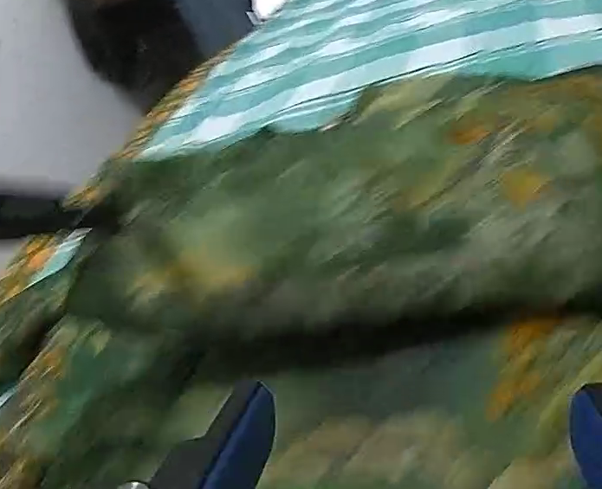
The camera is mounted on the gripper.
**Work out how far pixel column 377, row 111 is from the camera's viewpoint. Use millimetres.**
465 millimetres

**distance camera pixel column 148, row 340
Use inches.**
15.0 inches

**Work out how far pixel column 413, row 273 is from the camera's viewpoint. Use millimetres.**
241 millimetres

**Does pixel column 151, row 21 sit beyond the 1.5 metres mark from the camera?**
Yes

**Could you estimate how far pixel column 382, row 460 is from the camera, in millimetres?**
190 millimetres

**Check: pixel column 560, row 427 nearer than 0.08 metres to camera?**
No

